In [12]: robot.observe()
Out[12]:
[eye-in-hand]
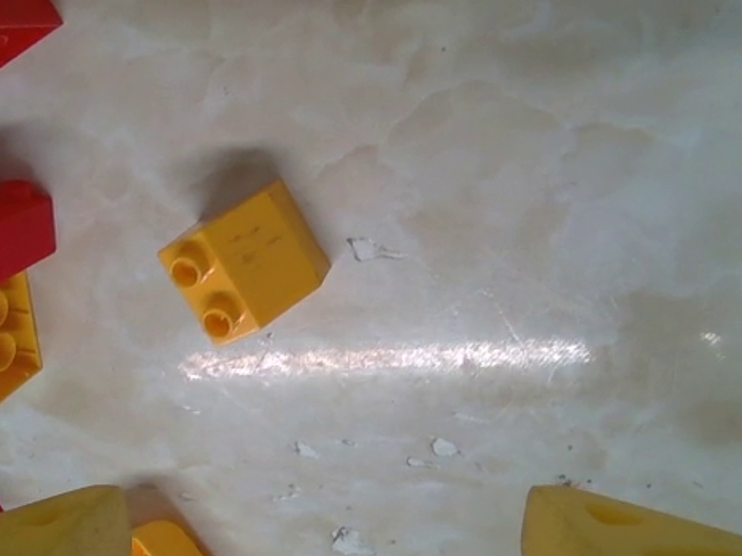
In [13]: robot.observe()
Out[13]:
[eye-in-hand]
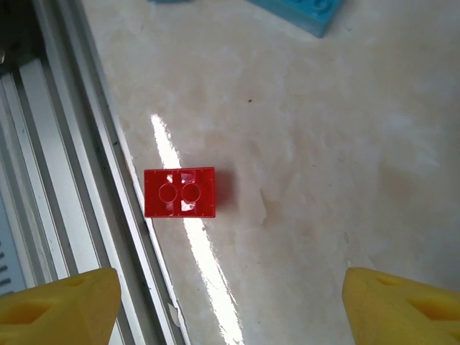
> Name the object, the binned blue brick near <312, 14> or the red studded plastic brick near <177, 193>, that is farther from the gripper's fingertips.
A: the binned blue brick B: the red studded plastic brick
A
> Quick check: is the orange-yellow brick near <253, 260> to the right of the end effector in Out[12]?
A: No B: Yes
A
